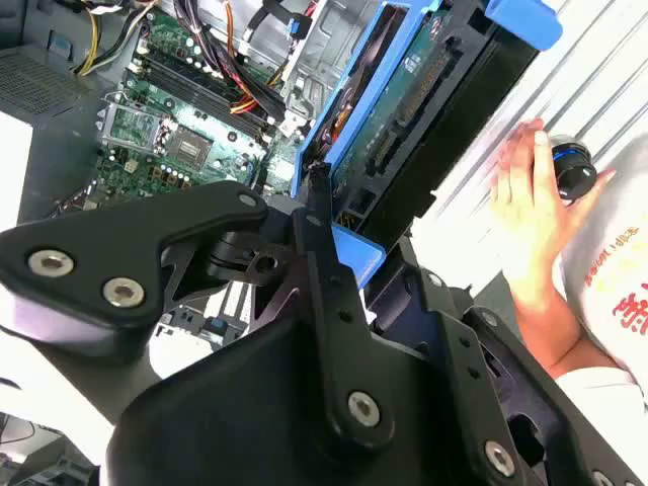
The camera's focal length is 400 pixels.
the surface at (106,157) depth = 472 mm
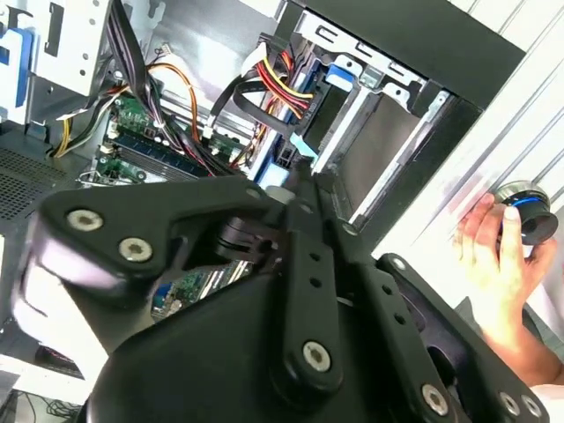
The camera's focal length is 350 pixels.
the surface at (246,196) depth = 110 mm
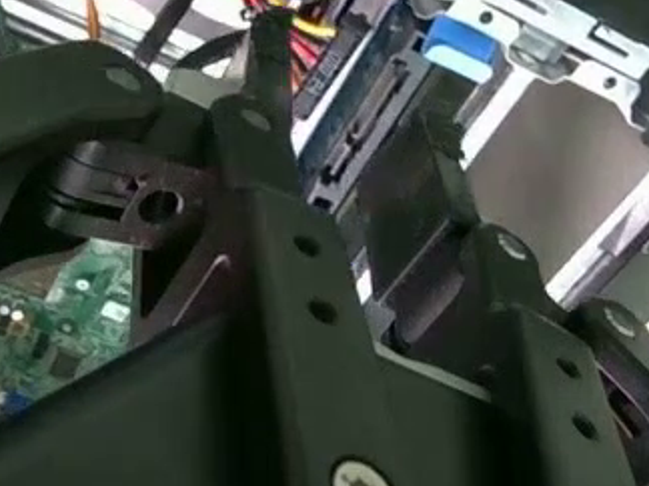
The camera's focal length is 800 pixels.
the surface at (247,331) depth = 81 mm
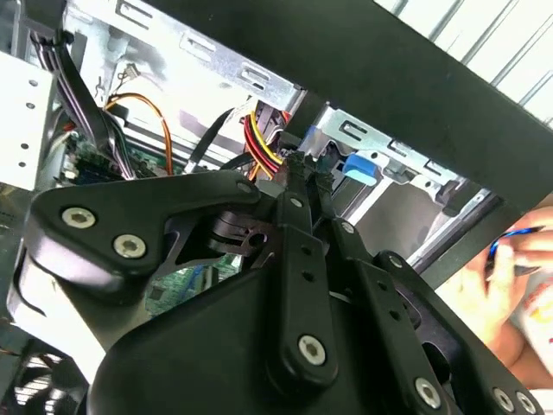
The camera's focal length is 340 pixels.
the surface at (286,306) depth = 71 mm
